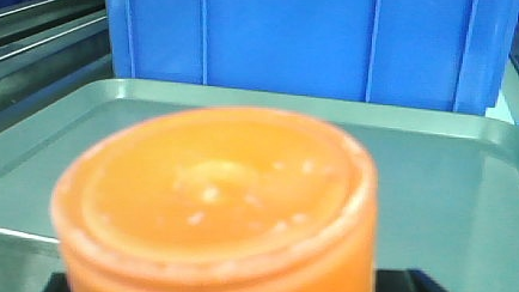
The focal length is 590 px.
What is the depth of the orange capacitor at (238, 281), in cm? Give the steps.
True span ~ 4.2 cm
Edges: (69, 281), (372, 281)
Apparent span = 372 - 69 = 303 px
Depth = focal length * true span / apparent span = 590 * 4.2 / 303 = 8.2 cm
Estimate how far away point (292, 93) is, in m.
0.51
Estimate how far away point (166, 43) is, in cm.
52.2
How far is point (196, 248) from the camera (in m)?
0.07
